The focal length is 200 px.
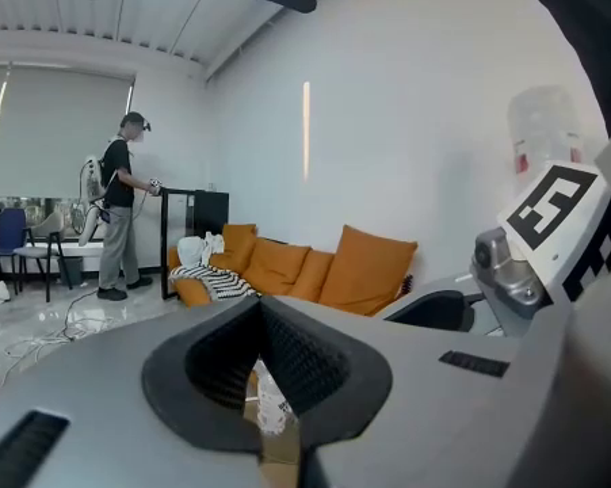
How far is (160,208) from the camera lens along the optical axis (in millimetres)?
2178

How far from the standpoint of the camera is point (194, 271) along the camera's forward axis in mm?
1535

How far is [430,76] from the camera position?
0.806 meters

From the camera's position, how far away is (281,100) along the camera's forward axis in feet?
4.814

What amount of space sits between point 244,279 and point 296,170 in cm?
90.4

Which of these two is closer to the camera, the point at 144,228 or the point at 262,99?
the point at 262,99

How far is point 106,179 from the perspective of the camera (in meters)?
1.181

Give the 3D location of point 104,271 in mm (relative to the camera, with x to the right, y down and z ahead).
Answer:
(-1822, 372, 1371)

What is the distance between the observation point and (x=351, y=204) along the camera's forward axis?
124.0cm

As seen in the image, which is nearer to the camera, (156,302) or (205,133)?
(156,302)

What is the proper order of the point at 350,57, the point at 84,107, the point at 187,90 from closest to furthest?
the point at 350,57, the point at 84,107, the point at 187,90

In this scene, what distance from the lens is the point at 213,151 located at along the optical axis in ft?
7.608

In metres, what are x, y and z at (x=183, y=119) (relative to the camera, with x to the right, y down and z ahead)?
(-1.630, -1.676, 2.112)

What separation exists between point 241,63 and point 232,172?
1400mm

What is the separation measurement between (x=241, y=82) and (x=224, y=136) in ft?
2.283

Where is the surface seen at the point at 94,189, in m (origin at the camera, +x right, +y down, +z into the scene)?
(-1.848, -0.398, 1.158)

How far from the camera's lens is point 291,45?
1.275m

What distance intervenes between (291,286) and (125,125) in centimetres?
207.4

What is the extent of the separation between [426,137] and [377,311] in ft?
2.834

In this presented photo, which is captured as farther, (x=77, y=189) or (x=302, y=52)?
(x=77, y=189)

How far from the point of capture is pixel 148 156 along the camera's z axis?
1.903 m

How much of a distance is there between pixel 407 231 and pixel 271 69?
1.806m

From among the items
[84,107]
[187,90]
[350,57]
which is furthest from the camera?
[187,90]
